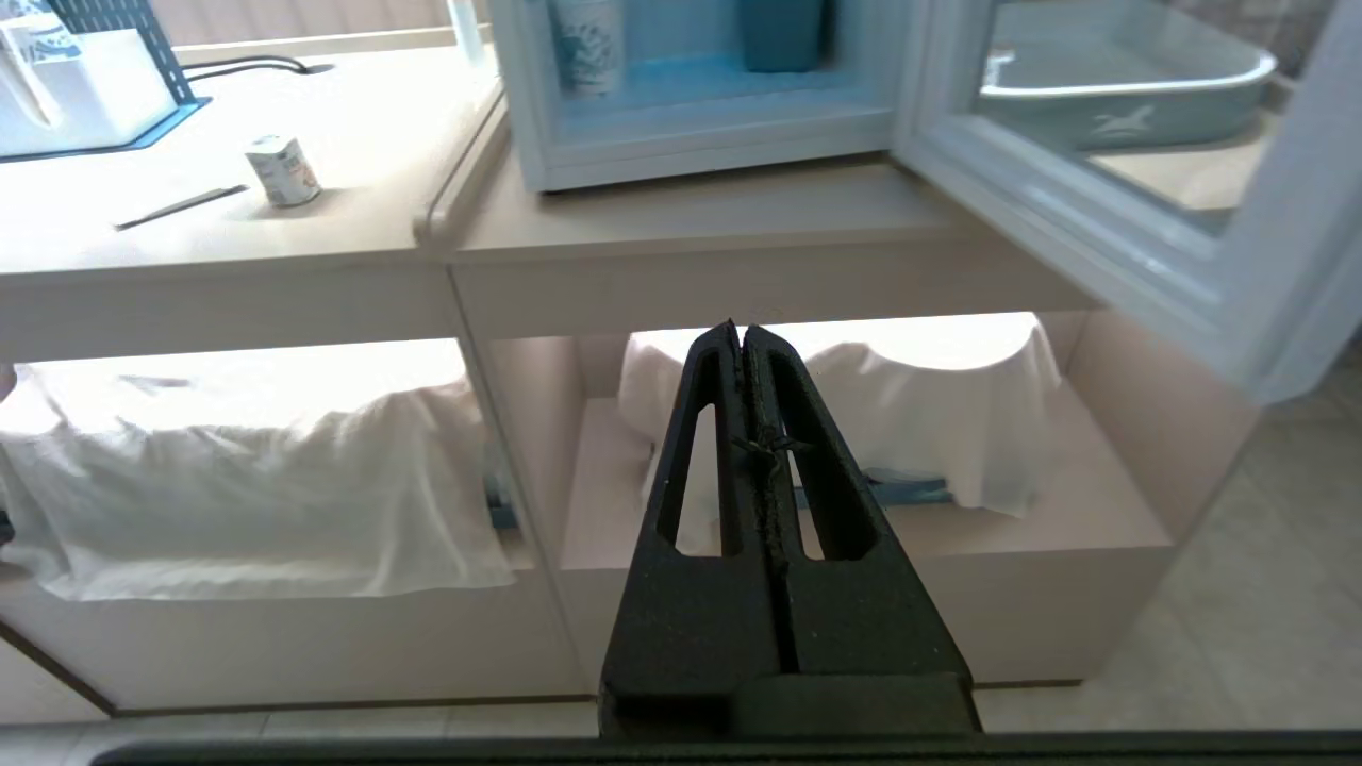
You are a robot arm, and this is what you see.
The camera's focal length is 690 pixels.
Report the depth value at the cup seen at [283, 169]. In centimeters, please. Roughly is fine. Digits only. 66
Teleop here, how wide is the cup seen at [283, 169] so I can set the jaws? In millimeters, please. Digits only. 48
